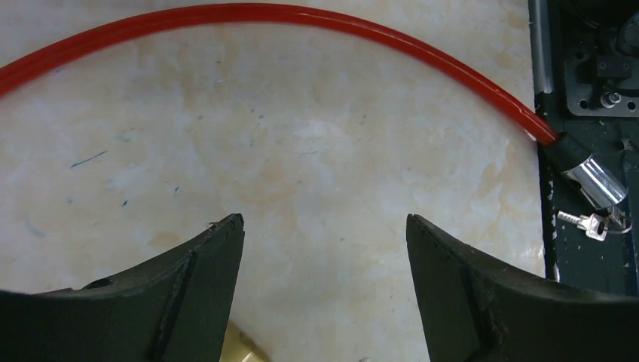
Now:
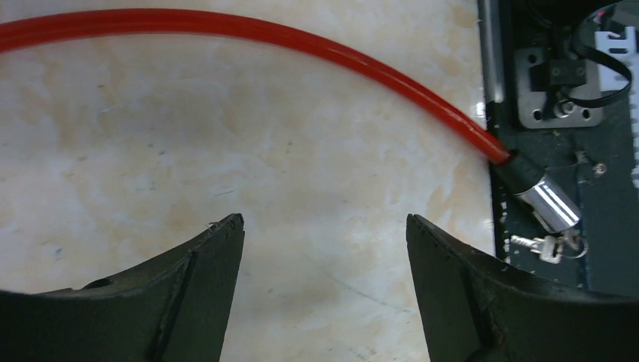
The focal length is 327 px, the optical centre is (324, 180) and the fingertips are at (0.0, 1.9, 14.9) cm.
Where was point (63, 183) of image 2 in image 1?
[184, 135]
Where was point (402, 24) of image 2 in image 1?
[462, 24]
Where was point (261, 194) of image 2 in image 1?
[339, 156]
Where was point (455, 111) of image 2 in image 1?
[508, 96]
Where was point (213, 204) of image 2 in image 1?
[299, 162]
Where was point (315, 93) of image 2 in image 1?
[388, 77]
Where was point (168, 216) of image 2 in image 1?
[262, 169]
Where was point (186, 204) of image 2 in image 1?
[277, 159]
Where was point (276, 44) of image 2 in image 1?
[358, 35]
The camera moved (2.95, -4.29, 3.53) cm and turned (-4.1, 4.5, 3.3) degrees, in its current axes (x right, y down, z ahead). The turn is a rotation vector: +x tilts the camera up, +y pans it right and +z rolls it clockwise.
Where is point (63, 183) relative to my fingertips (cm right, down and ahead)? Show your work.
In image 1: (184, 135)
Lens distortion: small
With the camera's turn undone = (184, 135) rotated by (4.1, -4.5, -3.3) degrees = (147, 118)
Disparity in x = 147 - 63 = 84 px
Pixels from centre = 147 - 324 = -177 px
Depth = (focal length * move right - pixels from centre * move ahead) / disparity = (327 * 2.95 - (-177) * 3.53) / 84 = (964.65 - (-624.81)) / 84 = 1589.46 / 84 = 18.9 cm
Right of the camera: about -15.3 cm
Down from the camera: about 0.2 cm
From the fingertips = (right, down, depth) - fingertips = (-15.3, 0.2, 18.9) - (0.0, 1.9, 14.9) = (-15.3, -1.7, 4.0) cm
Would closing now pinch that exact spot? no
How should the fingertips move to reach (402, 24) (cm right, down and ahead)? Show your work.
In image 1: (462, 24)
Lens distortion: small
With the camera's turn undone = (462, 24) rotated by (4.1, -4.5, -3.3) degrees = (427, -8)
Disparity in y = -8 - 24 = -32 px
Pixels from centre = -8 - 180 = -188 px
Depth = (focal length * move down - pixels from centre * move ahead) / disparity = (327 * (-4.29) - (-188) * 3.53) / (-32) = (-1402.83 - (-663.64)) / (-32) = -739.19 / (-32) = 23.1 cm
Right of the camera = (x - centre x) * depth / focal length = (402 - 324) * 23.1 / 327 = 5.5 cm
Down from the camera = (y - centre y) * depth / focal length = (24 - 180) * 23.1 / 327 = -11.0 cm
From the fingertips = (right, down, depth) - fingertips = (5.5, -11.0, 23.1) - (0.0, 1.9, 14.9) = (5.5, -12.9, 8.2) cm
Would closing now pinch that exact spot? no
